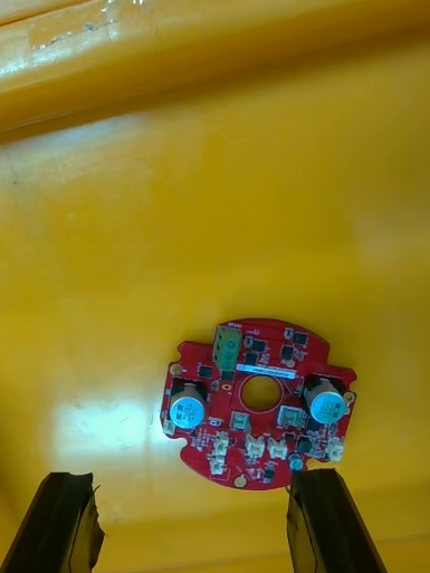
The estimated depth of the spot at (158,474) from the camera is 0.242 meters.
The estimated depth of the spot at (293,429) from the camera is 0.217 meters.
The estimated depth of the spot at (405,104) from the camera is 0.169 meters.
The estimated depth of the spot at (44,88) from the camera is 0.114 meters.
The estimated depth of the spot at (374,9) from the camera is 0.116 meters.
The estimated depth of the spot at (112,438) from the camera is 0.233 meters.
